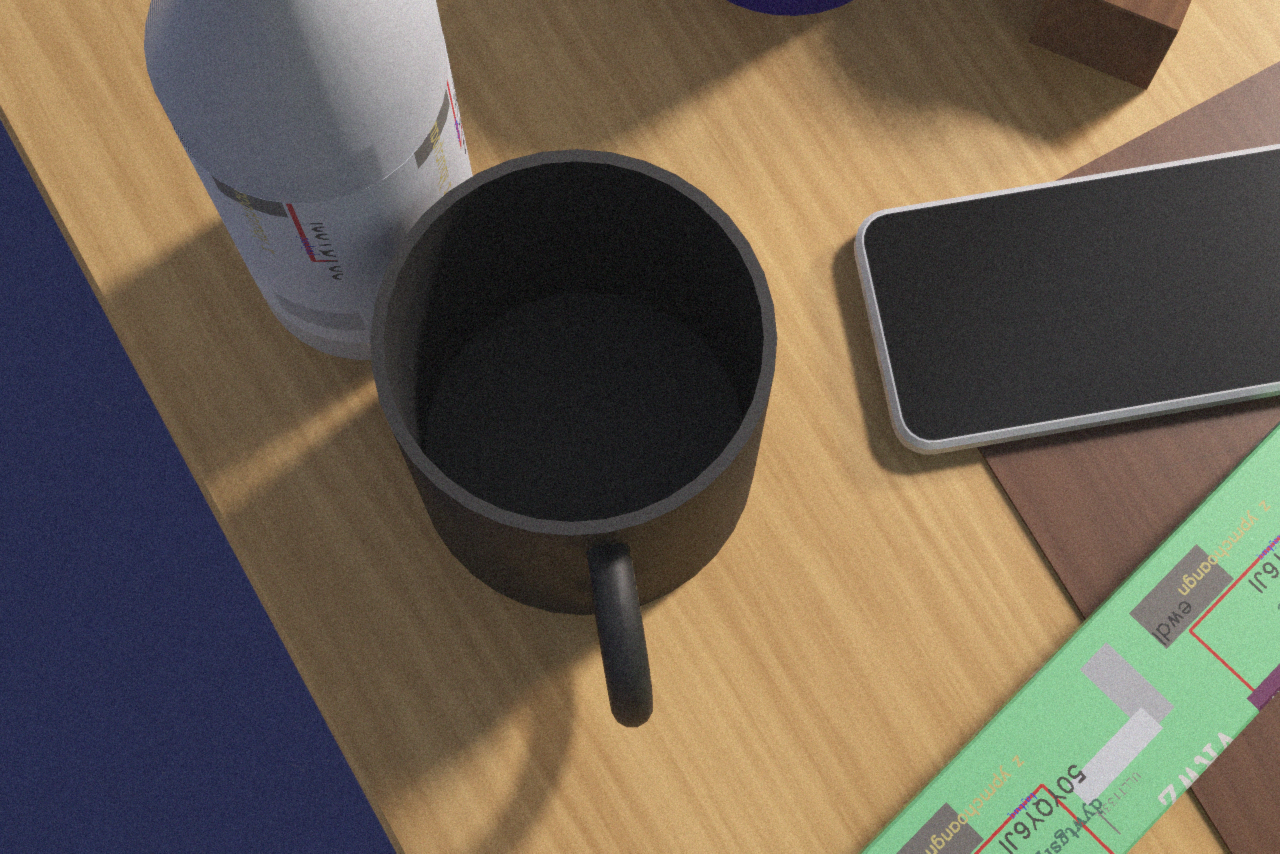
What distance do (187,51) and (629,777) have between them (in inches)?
8.47

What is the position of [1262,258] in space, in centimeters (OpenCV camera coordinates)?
(16.7, -4.5, 54.4)

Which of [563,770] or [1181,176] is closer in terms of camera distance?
[563,770]

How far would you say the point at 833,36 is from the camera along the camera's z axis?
573mm

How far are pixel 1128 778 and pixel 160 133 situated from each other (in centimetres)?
31.1

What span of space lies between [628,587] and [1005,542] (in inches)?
5.12

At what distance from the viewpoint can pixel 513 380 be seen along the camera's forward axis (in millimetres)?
541

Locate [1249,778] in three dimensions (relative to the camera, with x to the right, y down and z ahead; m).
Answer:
(0.154, 0.089, 0.514)

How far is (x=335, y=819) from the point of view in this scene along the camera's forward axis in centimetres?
137.1

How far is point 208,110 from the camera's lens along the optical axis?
1.368ft

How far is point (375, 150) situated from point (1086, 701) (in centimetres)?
21.1

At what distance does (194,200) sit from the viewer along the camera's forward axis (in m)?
0.56

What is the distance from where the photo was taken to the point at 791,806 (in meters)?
0.51

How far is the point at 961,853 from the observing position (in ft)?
1.55

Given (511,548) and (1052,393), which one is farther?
(1052,393)

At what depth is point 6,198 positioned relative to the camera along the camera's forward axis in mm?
1497

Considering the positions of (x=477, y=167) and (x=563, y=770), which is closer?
(x=563, y=770)
